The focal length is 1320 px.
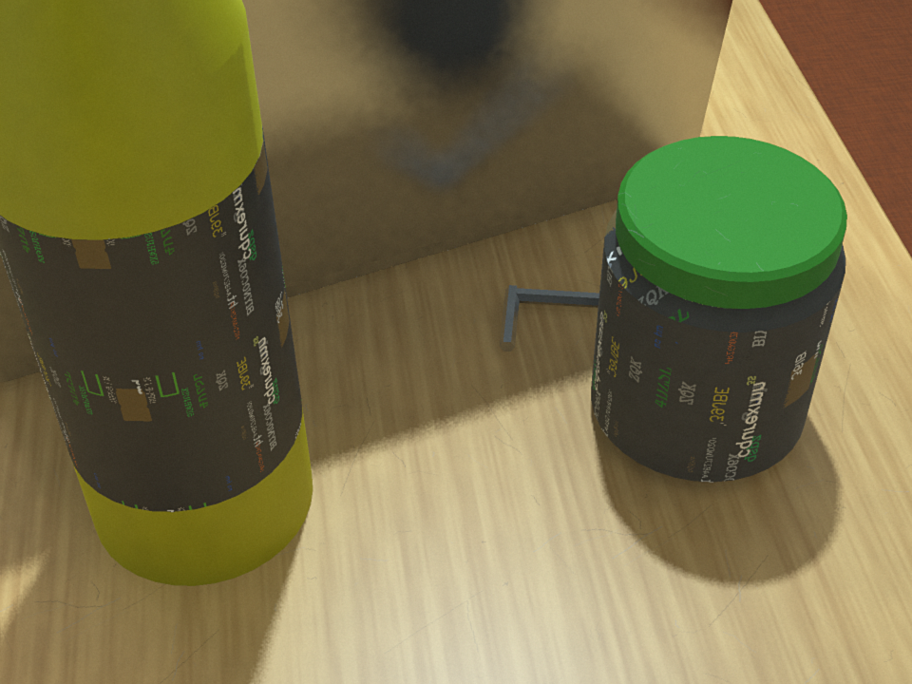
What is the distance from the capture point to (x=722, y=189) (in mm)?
418

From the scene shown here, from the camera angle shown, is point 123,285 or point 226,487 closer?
point 123,285

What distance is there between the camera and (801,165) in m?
0.426

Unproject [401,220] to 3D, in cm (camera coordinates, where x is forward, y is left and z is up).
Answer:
(51.9, 2.2, 4.8)

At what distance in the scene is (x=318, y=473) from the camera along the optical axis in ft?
1.525

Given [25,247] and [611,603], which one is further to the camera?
[611,603]

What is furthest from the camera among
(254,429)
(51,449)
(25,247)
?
(51,449)

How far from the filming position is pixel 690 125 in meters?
0.549

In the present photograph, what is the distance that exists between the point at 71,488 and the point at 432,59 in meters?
0.197

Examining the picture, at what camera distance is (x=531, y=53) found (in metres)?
0.480

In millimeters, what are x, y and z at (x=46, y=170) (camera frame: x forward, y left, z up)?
(311, 97, 41)

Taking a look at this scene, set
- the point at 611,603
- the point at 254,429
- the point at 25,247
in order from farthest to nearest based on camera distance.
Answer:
the point at 611,603 > the point at 254,429 > the point at 25,247

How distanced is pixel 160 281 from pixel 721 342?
0.172 m

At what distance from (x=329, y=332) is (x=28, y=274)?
18.3 cm

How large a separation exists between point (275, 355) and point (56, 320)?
67 mm

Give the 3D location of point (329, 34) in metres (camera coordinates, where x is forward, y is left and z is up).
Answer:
(0.435, 0.042, 0.101)

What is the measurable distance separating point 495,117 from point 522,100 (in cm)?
1.2

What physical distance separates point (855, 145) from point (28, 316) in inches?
58.80

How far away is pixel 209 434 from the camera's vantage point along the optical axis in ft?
1.260

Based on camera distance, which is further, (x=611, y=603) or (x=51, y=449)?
(x=51, y=449)

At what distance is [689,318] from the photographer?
40.3 cm

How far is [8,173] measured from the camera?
1.038 feet

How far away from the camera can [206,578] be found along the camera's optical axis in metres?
0.430
